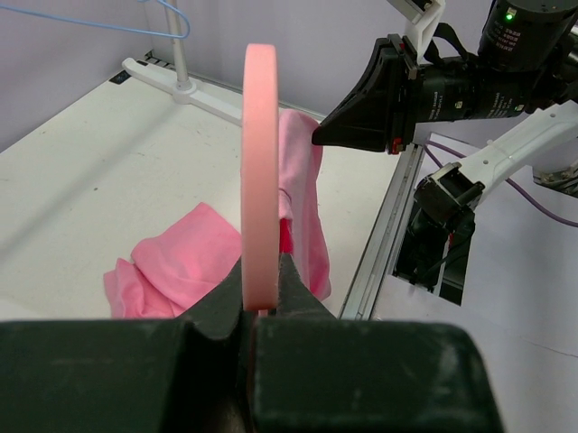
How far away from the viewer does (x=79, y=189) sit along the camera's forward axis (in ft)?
2.089

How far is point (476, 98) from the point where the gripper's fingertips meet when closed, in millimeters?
289

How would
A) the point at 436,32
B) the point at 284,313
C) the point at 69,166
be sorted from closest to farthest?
1. the point at 284,313
2. the point at 436,32
3. the point at 69,166

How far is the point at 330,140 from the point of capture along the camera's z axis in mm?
386

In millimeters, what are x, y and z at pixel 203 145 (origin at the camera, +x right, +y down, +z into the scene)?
(-162, -153, 729)

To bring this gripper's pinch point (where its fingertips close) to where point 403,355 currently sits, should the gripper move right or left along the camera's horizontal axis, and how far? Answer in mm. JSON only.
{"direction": "right", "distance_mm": 16}

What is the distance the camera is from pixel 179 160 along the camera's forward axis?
27.57 inches

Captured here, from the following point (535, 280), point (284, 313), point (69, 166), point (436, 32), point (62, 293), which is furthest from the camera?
point (69, 166)

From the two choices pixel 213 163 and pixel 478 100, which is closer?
pixel 478 100

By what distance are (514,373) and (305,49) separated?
0.710 m

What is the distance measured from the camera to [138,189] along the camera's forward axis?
0.648 meters

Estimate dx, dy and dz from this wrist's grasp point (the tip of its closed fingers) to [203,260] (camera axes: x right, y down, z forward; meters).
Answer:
(-0.120, 0.048, 0.417)

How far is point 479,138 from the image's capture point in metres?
0.765

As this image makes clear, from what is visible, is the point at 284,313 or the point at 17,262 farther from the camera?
the point at 17,262

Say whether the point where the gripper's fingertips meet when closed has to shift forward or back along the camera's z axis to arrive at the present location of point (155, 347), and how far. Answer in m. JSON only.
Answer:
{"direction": "back", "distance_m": 0.112}

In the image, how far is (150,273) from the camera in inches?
20.69

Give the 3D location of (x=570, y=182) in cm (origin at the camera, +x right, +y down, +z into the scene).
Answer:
(58.8, -7.6, 71.5)

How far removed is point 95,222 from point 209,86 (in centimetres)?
43.9

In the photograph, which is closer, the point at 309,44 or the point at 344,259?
the point at 344,259

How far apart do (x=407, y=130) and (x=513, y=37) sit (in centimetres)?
10.7

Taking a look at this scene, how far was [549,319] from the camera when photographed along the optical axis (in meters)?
0.557

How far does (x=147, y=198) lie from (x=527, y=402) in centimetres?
66.5

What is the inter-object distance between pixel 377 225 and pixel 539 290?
0.939ft

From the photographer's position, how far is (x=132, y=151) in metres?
0.704

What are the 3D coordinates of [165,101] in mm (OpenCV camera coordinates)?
(-266, -271, 807)

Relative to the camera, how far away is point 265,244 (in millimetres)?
68

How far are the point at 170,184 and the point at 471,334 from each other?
56.6 centimetres
